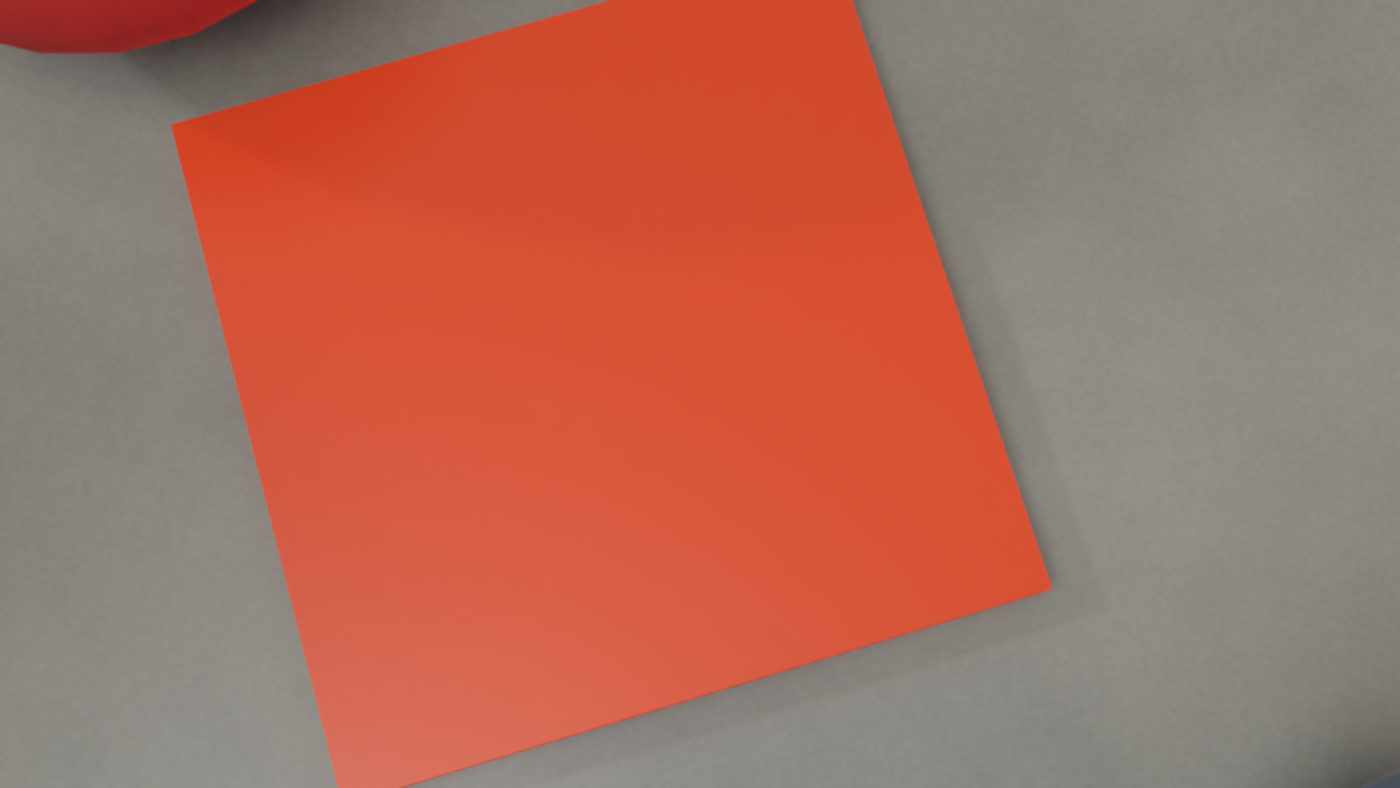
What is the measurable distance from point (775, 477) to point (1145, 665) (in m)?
0.050

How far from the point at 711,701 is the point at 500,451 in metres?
0.039

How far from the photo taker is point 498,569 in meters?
0.204

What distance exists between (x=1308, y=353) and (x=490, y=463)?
0.102m

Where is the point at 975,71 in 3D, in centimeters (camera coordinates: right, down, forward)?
(3.6, -4.2, 22.1)

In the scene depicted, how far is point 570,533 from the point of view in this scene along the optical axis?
20.5 centimetres

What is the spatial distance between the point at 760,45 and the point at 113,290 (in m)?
0.087

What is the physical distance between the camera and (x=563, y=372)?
20.9cm

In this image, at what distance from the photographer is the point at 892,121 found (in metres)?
0.215

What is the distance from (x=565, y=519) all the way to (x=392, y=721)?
31 millimetres

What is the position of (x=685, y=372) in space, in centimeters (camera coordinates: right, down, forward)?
(-0.2, -0.3, 20.9)

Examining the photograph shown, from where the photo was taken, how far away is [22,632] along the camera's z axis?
208 millimetres

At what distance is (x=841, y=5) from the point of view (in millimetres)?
218

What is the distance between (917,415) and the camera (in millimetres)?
208

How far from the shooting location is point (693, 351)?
0.209 meters

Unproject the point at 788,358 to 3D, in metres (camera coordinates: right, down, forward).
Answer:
(0.011, -0.004, 0.209)

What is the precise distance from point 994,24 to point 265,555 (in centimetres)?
11.4

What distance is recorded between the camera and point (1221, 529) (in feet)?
0.686
